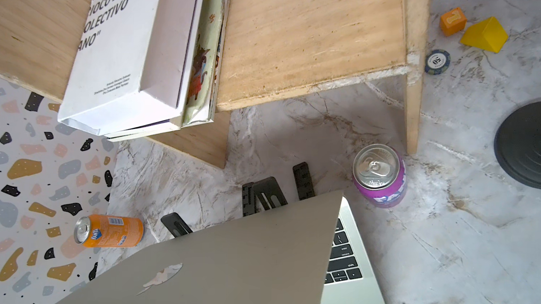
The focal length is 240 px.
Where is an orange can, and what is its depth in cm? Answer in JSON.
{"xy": [109, 231], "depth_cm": 51.7}
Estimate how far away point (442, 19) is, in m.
0.398
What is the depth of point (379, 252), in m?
0.375
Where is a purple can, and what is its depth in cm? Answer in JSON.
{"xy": [379, 175], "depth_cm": 28.5}
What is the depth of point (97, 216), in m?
0.513
